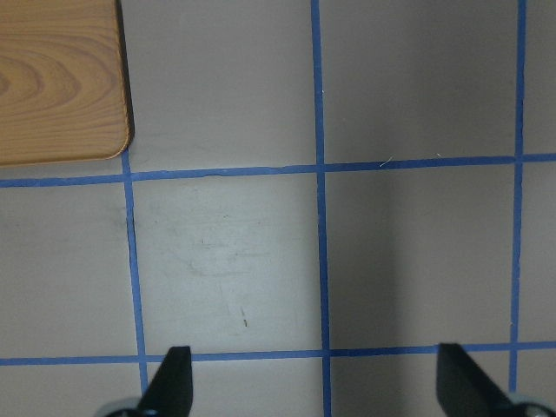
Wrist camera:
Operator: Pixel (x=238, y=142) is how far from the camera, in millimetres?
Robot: 495 millimetres
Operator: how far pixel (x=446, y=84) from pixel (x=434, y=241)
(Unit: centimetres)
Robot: 19.1 centimetres
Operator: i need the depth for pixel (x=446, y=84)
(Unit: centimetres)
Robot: 48.1 centimetres
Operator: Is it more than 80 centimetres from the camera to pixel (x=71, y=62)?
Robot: No
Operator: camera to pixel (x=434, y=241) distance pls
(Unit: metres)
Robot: 0.502 metres
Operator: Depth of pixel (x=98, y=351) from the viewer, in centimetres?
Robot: 52.9 centimetres
